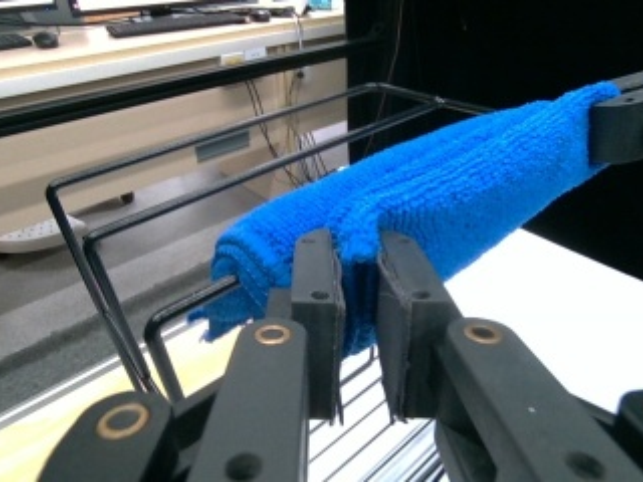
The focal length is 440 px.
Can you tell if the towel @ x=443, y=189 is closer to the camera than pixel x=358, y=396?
yes
